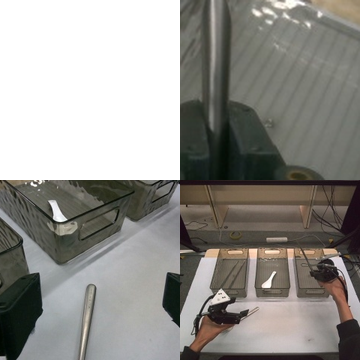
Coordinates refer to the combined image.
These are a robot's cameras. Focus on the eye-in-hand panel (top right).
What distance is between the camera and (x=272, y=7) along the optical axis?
29.5 centimetres

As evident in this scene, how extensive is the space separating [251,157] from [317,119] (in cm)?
17.6

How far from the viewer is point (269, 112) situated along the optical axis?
0.242 m

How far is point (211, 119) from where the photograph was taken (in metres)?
0.091

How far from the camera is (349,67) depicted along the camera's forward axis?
282 millimetres

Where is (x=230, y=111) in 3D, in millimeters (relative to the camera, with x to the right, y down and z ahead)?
(-12, 6, 96)

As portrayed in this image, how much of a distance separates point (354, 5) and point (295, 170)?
240 millimetres

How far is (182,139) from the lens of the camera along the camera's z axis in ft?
0.259

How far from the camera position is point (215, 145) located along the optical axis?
0.088m

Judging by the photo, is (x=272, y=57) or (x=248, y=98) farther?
(x=272, y=57)

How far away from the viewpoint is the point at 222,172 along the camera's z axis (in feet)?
0.286

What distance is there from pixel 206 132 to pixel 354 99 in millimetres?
194

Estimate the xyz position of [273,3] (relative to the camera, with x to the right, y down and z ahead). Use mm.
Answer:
(1, -77, 297)

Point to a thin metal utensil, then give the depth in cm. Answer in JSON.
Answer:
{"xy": [215, 40], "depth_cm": 9.2}

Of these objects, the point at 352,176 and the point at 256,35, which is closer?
the point at 352,176

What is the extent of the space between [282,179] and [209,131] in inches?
1.08

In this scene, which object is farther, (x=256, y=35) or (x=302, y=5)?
(x=302, y=5)

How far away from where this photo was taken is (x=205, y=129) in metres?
0.087
